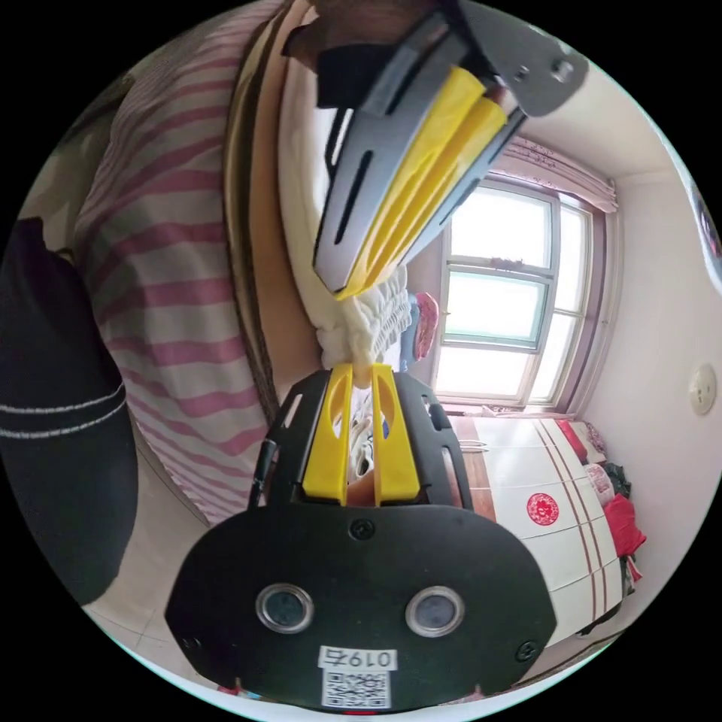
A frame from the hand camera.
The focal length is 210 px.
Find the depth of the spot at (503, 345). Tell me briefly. Somewhere near 3.22 m.
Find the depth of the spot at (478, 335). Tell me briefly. Somewhere near 3.39 m.
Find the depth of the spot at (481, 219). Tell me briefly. Somewhere near 2.46 m.
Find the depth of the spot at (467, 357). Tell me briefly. Somewhere near 3.60 m.
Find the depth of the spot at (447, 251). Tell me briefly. Somewhere near 2.74 m.
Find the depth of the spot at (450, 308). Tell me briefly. Somewhere near 3.27 m.
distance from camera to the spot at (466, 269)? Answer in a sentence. Its depth is about 2.88 m.
